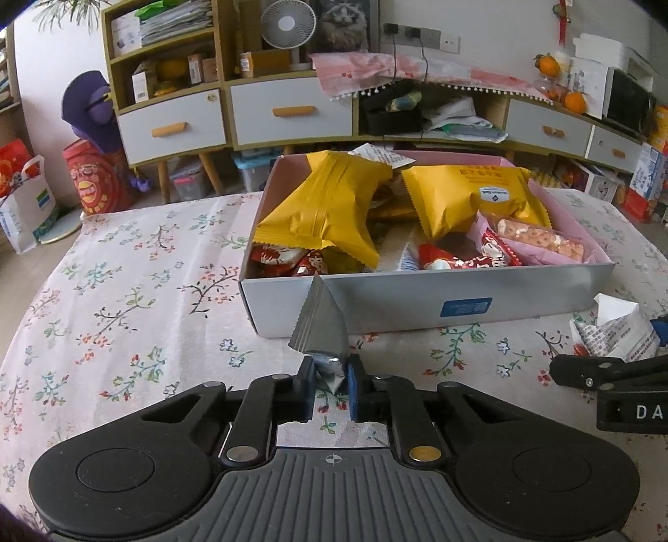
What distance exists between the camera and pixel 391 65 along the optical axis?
2.475 feet

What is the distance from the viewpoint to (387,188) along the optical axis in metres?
0.243

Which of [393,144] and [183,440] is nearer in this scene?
[183,440]

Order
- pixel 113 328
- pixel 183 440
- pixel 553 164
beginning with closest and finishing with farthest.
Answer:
pixel 183 440 → pixel 113 328 → pixel 553 164

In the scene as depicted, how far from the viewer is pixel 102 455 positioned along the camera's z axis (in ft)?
0.154

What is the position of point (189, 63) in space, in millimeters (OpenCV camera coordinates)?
(-487, -754, 757)

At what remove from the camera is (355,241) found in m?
0.177

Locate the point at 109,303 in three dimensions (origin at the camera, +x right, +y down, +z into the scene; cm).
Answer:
(-18.6, 1.3, 20.8)

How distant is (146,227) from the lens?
289 millimetres

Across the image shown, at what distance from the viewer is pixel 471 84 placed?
0.777m

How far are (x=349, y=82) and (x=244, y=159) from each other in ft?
1.399

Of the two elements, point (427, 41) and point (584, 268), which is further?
point (427, 41)

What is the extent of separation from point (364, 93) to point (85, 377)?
93.9cm

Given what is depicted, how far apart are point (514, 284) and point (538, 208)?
9.3 cm

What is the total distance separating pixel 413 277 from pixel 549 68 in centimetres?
142.3

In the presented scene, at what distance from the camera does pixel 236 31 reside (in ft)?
2.329

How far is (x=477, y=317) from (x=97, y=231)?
0.404 meters

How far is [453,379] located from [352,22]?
118.2cm

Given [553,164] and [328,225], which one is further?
[553,164]

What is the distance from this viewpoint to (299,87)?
763mm

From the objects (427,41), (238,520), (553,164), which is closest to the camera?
(238,520)

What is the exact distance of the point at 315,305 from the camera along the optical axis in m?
0.134

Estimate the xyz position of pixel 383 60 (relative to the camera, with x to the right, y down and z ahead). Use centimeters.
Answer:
(14.7, -69.3, 75.8)
